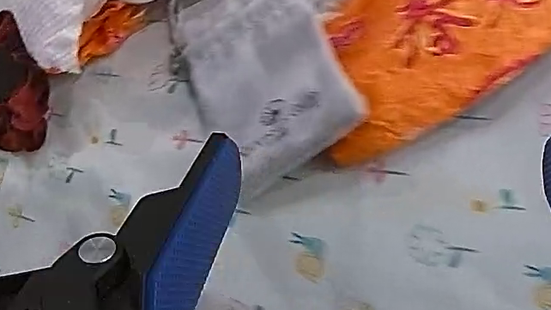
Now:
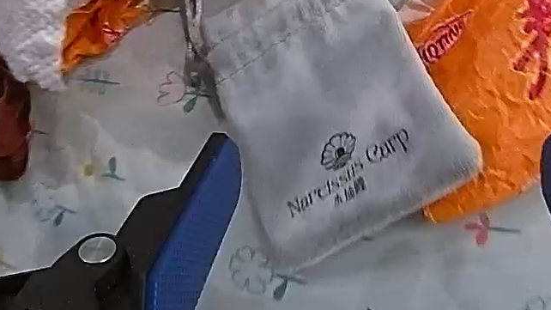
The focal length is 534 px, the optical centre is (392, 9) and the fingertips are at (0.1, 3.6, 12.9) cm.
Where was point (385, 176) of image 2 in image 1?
[302, 125]
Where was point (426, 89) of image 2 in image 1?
[331, 64]
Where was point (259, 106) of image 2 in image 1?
[219, 83]
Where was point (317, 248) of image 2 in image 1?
[254, 184]
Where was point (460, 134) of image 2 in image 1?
[353, 93]
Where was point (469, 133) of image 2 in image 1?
[360, 93]
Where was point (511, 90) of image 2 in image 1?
[391, 63]
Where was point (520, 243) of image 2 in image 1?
[407, 182]
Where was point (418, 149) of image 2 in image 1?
[324, 105]
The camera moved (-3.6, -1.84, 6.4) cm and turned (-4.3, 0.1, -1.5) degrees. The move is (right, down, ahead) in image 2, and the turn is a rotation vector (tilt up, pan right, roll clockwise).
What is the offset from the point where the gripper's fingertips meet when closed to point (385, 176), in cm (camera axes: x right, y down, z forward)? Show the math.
Same point in image 1: (302, 125)
Lens distortion: small
Corrected for the turn = (302, 125) rotated by (4.3, -0.1, 1.5) degrees = (300, 81)
Shift in y = 81 - 176 = -95 px
Pixels from centre = 81 - 9 = 72 px
Depth = (focal length × move down - pixels from centre × move ahead) / shift = (534 × (-1.84) - 72 × 6.4) / (-95) = (-982.56 - 460.8) / (-95) = -1443.36 / (-95) = 15.2 cm
Right of the camera = (x - centre x) × depth / focal length = (385 - 392) × 15.2 / 534 = -0.2 cm
Down from the camera = (y - centre y) × depth / focal length = (176 - 9) × 15.2 / 534 = 4.8 cm
From the fingertips = (right, down, depth) - fingertips = (-0.2, 4.8, 15.2) - (0.1, 3.6, 12.9) = (-0.3, 1.2, 2.3) cm
Between the fingers? no
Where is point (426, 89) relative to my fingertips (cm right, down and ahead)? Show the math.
Same point in image 1: (331, 64)
Lens distortion: small
Corrected for the turn = (331, 64) rotated by (4.3, -0.1, 1.5) degrees = (329, 22)
Shift in x = 329 - 426 = -97 px
Pixels from centre = 329 - 392 = -63 px
Depth = (focal length × move right - pixels from centre × move ahead) / shift = (534 × (-3.6) - (-63) × 6.4) / (-97) = (-1922.4 - (-403.2)) / (-97) = -1519.2 / (-97) = 15.7 cm
Right of the camera = (x - centre x) × depth / focal length = (426 - 392) × 15.7 / 534 = 1.0 cm
Down from the camera = (y - centre y) × depth / focal length = (89 - 9) × 15.7 / 534 = 2.4 cm
From the fingertips = (right, down, depth) - fingertips = (1.0, 2.4, 15.7) - (0.1, 3.6, 12.9) = (0.9, -1.2, 2.8) cm
Between the fingers? no
